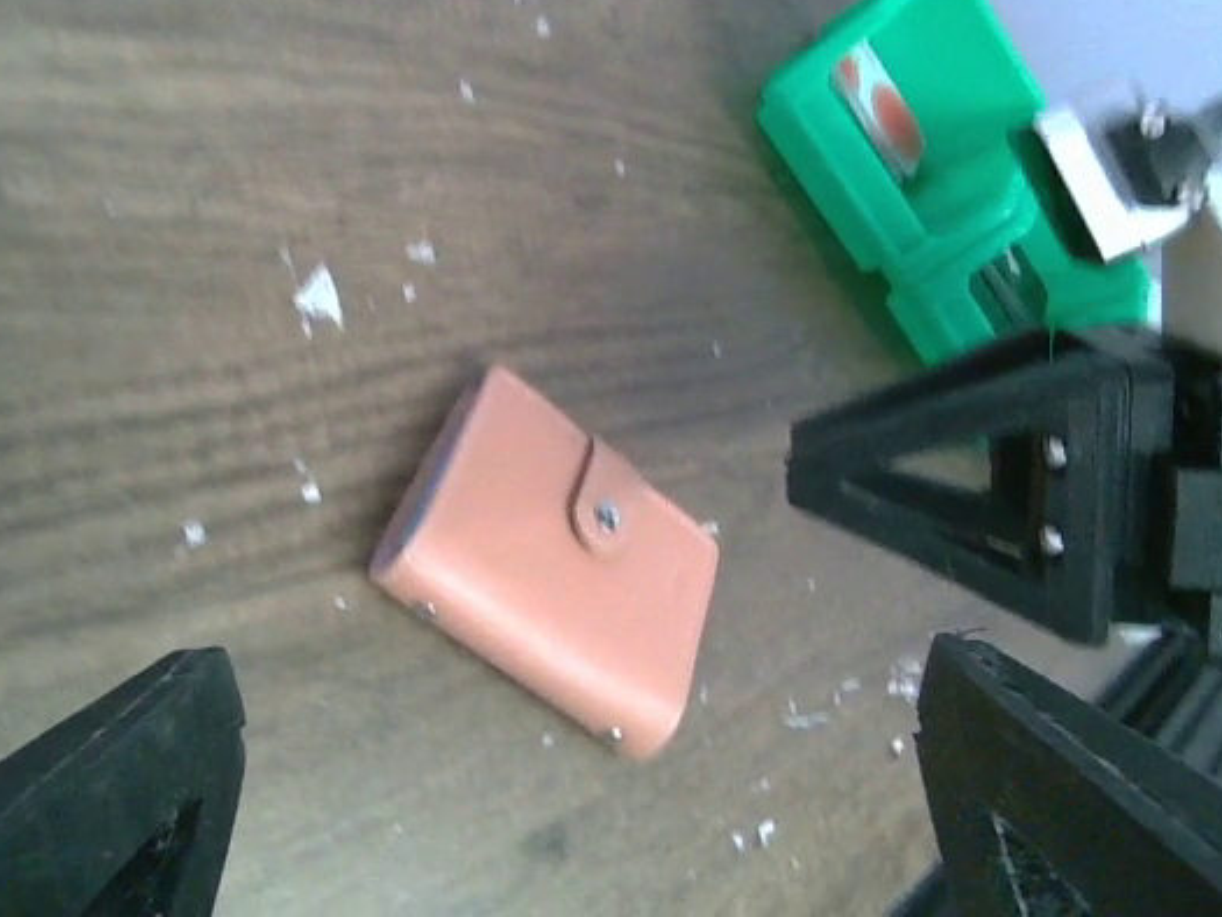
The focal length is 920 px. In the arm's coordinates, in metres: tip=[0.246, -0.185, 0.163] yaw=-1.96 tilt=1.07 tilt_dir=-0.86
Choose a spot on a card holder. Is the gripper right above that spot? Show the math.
Card holder: pixel (527, 543)
Going straight down, the gripper lands at: (147, 760)
Gap right in the image ≈ 0.087 m
Gap up in the image ≈ 0.059 m
Image right, in the arm's axes = (cos(yaw), sin(yaw)) = (cos(-1.96), sin(-1.96)) = (-0.379, -0.925)
Image up, in the arm's axes = (-sin(yaw), cos(yaw)) = (0.925, -0.379)
Move = gap right × image right + gap up × image up = 0.087 × (-0.379, -0.925) + 0.059 × (0.925, -0.379) = (0.022, -0.103) m
Target = tip + move = (0.246, -0.185) + (0.022, -0.103) = (0.268, -0.288) m
Distance to move = √(0.022² + (-0.103)²) = 0.105 m
Lined up (within 0.02 m)? 0.105 ≥ 0.02, so no
